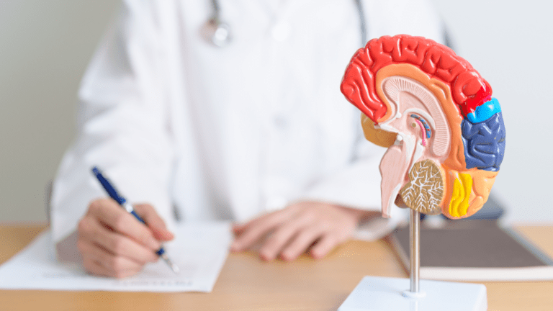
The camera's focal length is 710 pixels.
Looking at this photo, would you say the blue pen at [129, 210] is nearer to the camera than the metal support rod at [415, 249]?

no

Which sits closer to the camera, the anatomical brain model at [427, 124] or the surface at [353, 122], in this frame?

anatomical brain model at [427, 124]

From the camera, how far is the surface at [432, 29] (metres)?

0.925

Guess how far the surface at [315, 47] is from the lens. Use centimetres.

90.1

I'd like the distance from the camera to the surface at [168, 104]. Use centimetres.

92.0

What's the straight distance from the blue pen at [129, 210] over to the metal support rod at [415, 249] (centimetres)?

27.3

